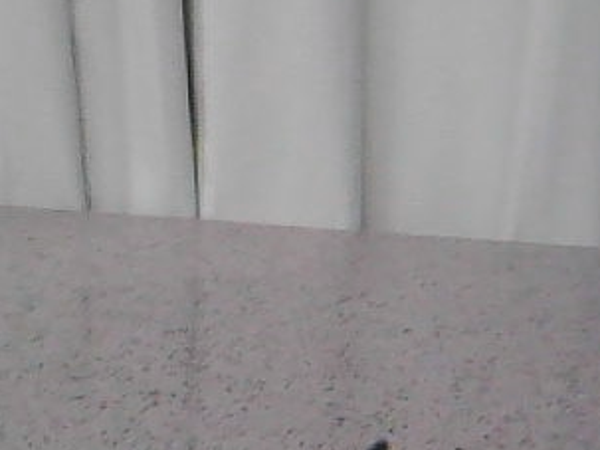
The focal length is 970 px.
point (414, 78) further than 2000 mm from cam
no
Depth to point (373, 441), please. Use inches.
14.6 in
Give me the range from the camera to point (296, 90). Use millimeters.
610 mm
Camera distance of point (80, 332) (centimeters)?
46.5 cm
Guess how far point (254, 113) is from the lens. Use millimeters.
618 mm
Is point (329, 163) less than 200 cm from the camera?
yes
